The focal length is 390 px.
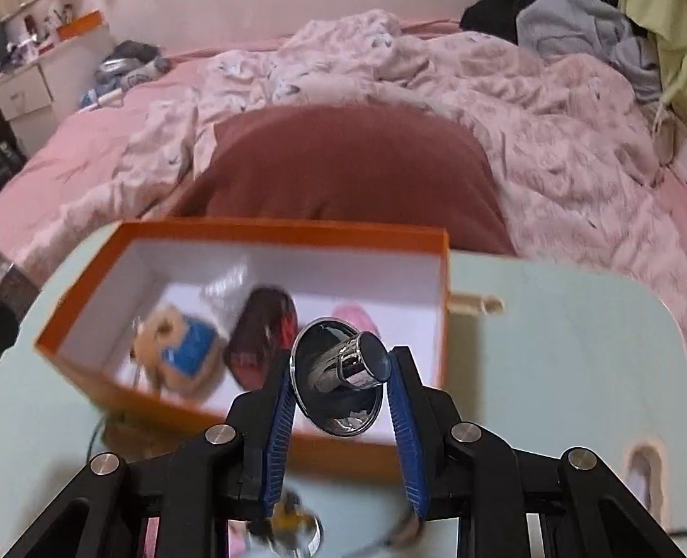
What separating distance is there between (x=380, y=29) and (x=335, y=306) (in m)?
0.767

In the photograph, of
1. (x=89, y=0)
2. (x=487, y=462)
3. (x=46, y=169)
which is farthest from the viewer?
(x=89, y=0)

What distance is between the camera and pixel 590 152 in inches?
18.15

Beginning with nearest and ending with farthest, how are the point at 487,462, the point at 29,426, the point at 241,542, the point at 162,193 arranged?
the point at 487,462 < the point at 241,542 < the point at 29,426 < the point at 162,193

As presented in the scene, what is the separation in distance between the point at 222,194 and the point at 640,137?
718mm

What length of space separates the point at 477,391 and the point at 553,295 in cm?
9.9

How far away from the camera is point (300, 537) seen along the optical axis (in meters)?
0.167

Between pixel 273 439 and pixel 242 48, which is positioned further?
pixel 242 48

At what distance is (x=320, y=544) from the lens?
164 millimetres

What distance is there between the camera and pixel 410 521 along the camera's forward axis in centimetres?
16.8

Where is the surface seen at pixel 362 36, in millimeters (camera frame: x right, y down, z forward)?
(42, -525, 725)

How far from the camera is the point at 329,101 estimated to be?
44.5cm

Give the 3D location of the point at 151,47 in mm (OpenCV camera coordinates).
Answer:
(-742, -881, 1162)

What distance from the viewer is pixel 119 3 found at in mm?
1050

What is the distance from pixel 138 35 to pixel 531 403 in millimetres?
1696

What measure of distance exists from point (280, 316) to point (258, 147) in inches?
7.28

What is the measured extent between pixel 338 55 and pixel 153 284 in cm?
63.7

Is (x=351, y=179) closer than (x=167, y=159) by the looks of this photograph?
Yes

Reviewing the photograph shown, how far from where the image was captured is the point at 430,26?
993mm

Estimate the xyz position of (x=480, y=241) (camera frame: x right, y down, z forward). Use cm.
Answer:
(11.1, -2.9, 29.8)

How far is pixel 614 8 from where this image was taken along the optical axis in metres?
0.618

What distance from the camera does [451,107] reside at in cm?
49.4

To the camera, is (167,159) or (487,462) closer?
(487,462)
